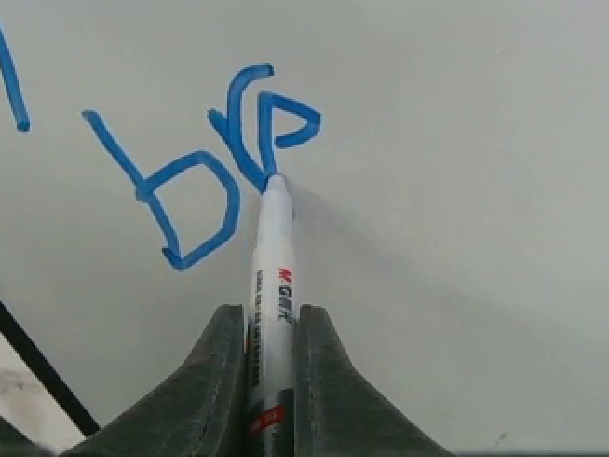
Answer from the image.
point 174,12 z-depth: 17.3 centimeters
more remote of point 518,6 and point 425,344: Point 425,344
est. distance point 237,161 to point 174,12: 4.1 centimeters
depth to point 479,297: 21.4 centimeters
distance from camera to point 602,81: 18.5 centimeters
viewer distance to point 237,161: 19.2 centimeters
camera range to point 541,166: 19.5 centimeters
